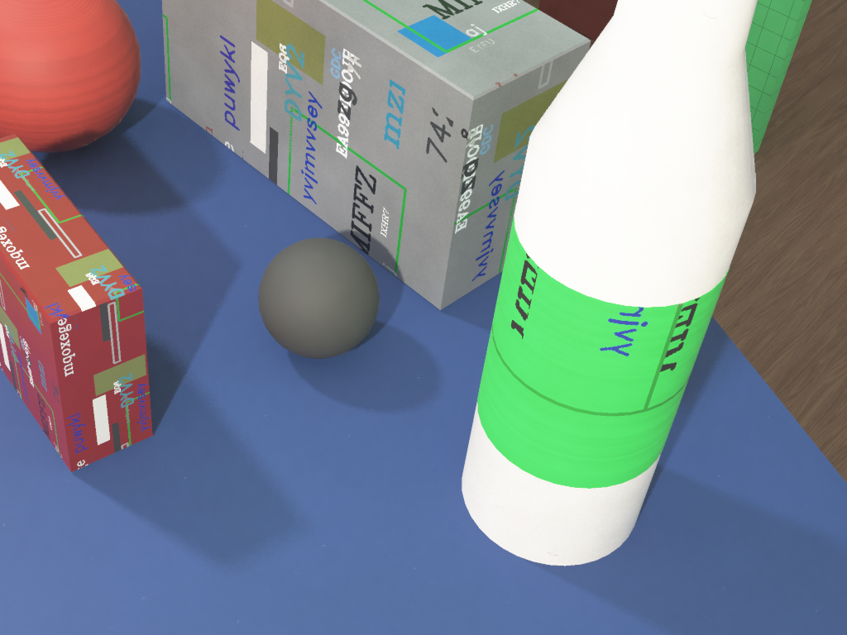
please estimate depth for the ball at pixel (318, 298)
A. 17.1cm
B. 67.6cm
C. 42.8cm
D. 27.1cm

C.

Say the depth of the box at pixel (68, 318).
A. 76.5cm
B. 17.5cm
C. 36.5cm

C.

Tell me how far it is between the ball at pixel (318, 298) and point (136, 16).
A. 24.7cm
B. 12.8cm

A.

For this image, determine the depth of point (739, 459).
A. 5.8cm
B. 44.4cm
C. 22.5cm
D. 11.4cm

B.

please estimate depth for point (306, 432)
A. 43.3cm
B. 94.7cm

A.

